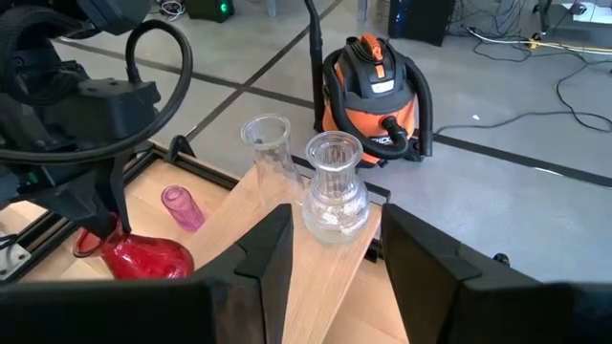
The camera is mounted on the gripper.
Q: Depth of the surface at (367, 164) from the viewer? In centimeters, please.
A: 155.7 centimeters
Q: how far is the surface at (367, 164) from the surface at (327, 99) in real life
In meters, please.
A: 0.382 meters
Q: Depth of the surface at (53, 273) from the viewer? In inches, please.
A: 20.8 inches
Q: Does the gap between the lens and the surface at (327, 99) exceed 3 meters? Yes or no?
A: no
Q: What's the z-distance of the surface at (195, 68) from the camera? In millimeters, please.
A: 2578 millimeters
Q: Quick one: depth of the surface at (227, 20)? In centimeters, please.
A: 315.4 centimeters
